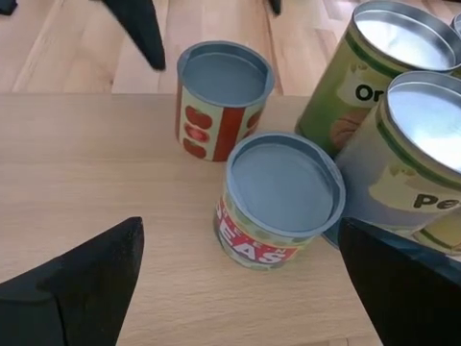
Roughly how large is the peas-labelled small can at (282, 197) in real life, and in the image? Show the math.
Actual size ≈ 7.9 cm
Endpoints: (266, 268), (296, 136)
Apparent size = √((296 − 266)² + (268 − 136)²) = 135 px
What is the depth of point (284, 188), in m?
0.166
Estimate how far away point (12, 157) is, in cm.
21.2
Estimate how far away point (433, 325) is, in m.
0.067
